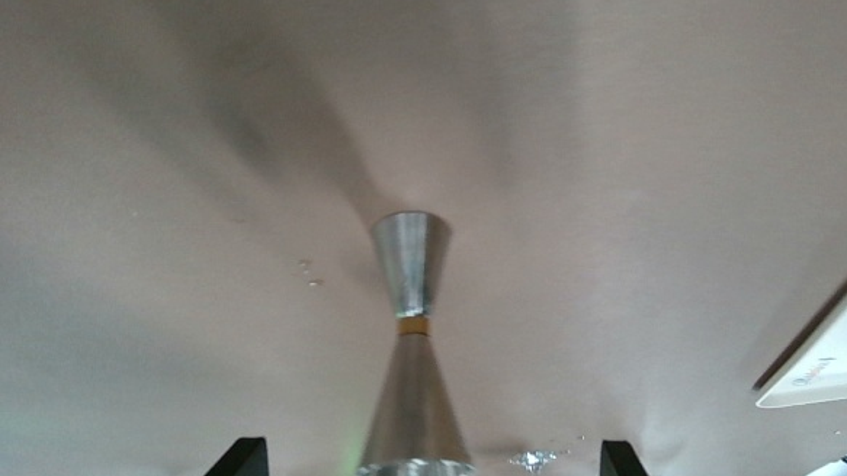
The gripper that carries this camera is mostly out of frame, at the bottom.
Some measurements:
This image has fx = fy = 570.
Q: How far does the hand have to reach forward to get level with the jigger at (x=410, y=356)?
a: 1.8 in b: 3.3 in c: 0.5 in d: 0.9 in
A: b
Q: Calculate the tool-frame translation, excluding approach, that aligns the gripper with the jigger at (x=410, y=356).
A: 0.6 in left, 0.5 in up.
